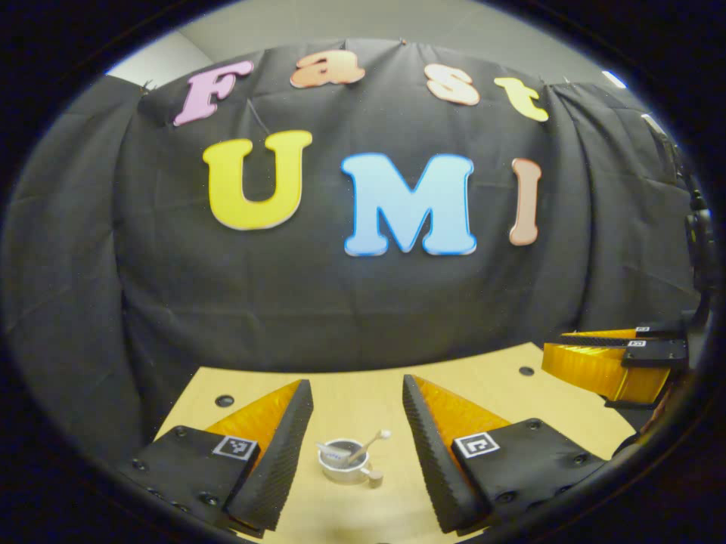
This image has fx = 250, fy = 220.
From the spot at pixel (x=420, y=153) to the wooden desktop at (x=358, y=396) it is 684 mm.
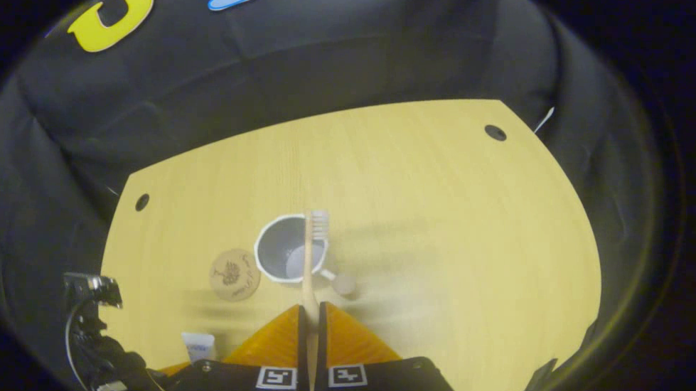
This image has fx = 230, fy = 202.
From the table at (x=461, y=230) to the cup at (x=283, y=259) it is 268 mm.
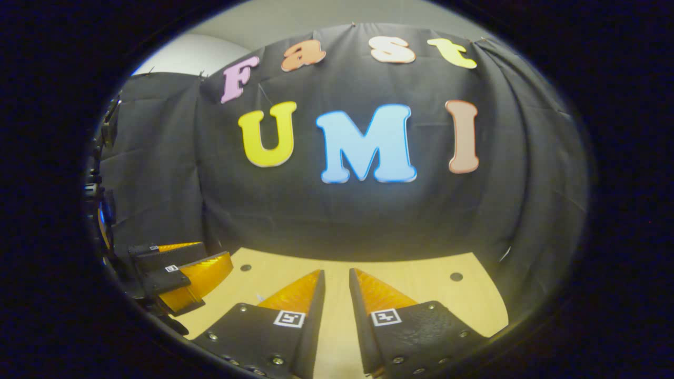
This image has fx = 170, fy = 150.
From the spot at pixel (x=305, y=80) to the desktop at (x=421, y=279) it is 963 mm.
